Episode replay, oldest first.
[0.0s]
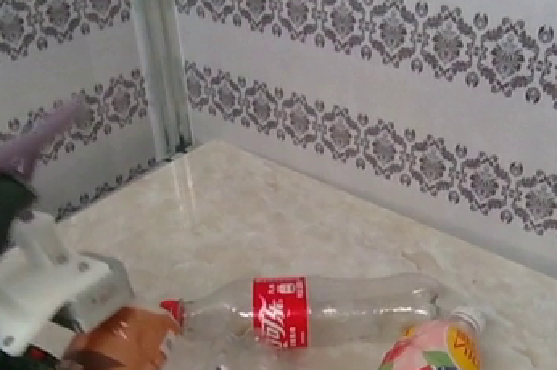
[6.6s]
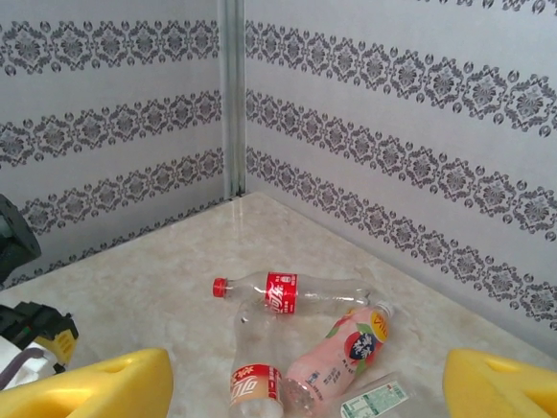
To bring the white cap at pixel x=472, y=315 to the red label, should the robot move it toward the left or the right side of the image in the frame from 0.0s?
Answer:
Left.
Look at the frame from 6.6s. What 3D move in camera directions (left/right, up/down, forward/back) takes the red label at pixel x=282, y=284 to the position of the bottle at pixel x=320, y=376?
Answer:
0.053 metres to the right; 0.085 metres down; 0.131 metres back.
